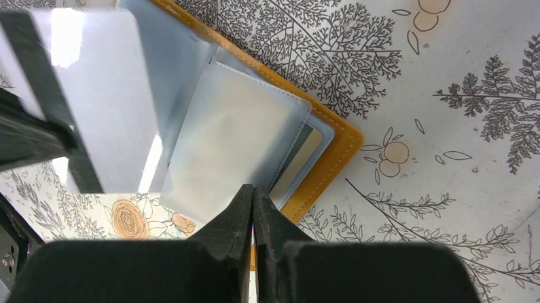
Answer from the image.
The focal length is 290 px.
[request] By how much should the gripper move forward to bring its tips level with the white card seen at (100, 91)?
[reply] 0.013 m.
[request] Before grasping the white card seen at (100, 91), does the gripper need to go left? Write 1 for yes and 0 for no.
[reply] 1
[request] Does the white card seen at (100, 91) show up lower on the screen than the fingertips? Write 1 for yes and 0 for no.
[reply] 0.
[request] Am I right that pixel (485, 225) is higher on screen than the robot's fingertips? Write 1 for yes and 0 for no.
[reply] 0.
